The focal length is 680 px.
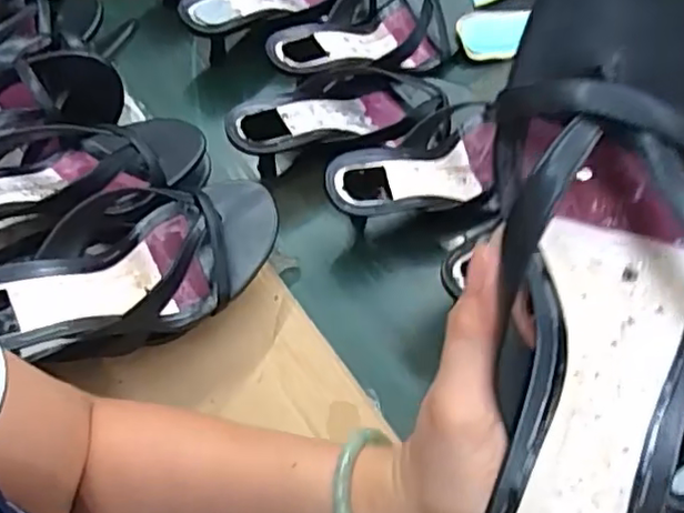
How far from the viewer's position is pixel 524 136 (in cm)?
24.7

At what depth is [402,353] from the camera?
1.811 feet

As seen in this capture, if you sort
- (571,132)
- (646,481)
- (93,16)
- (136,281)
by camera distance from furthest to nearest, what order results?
(93,16)
(136,281)
(646,481)
(571,132)

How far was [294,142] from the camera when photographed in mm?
572

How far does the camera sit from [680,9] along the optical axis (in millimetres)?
230

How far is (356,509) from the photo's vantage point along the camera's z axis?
0.275m

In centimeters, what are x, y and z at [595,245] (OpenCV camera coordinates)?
(9.4, -0.3, 26.0)

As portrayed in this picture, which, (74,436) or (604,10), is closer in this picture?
(604,10)

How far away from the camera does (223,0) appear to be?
64.9 centimetres

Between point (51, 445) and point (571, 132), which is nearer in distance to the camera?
point (571, 132)

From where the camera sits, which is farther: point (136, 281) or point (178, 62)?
point (178, 62)

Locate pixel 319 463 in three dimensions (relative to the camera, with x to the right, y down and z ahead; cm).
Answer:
(-1.0, 9.2, 29.3)

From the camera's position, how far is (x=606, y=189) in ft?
0.842

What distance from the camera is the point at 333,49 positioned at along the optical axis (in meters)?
0.640

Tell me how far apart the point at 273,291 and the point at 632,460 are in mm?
319

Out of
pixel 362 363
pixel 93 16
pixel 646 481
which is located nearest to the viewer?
pixel 646 481

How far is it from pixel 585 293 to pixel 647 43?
0.086 meters

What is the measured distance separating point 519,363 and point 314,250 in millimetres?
350

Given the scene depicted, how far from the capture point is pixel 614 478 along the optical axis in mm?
240

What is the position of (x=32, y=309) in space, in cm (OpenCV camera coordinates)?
(-18.9, 3.3, 40.8)

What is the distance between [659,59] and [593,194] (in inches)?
1.90

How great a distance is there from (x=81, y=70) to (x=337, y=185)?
0.209 metres
